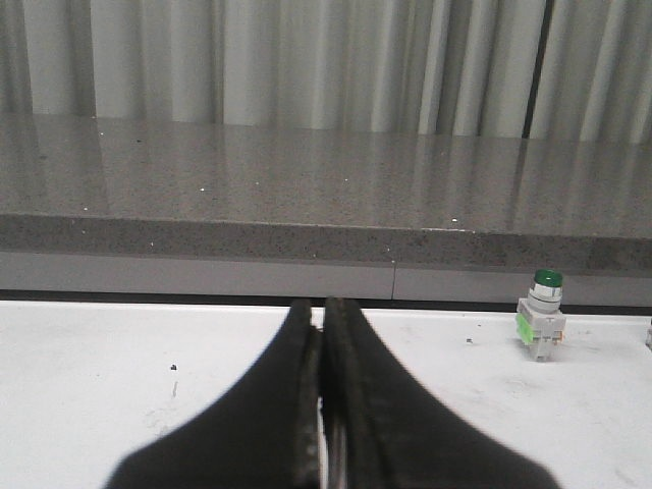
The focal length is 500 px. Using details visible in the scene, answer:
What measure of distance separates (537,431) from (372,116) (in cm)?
83.2

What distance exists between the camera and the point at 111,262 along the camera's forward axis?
0.525 metres

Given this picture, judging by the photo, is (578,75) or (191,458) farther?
(578,75)

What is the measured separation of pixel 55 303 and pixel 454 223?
1.413 ft

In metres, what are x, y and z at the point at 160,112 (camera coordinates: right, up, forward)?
(-0.371, 0.243, 1.118)

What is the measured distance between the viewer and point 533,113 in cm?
112.7

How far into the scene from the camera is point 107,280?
534mm

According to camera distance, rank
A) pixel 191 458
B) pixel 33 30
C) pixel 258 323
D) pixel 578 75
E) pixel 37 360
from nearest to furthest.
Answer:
pixel 191 458 < pixel 37 360 < pixel 258 323 < pixel 33 30 < pixel 578 75

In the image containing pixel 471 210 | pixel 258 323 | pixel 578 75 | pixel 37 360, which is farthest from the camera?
pixel 578 75

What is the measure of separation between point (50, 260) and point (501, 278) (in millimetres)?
479

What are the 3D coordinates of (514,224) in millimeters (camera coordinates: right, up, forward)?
(204, -3, 545)

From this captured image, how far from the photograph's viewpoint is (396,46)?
3.487 ft

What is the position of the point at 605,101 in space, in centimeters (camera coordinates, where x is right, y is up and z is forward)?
(61.6, 26.6, 111.4)

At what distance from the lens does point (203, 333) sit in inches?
19.14

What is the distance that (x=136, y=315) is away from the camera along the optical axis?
20.16 inches

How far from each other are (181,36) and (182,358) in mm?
800

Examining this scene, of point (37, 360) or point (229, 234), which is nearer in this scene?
point (37, 360)

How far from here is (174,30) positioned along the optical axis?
1035 mm

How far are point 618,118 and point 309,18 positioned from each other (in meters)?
0.734

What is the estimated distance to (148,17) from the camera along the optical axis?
1.058 metres

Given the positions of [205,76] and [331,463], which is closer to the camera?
[331,463]

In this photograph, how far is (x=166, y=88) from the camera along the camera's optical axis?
1093 mm

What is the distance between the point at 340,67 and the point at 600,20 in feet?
1.832
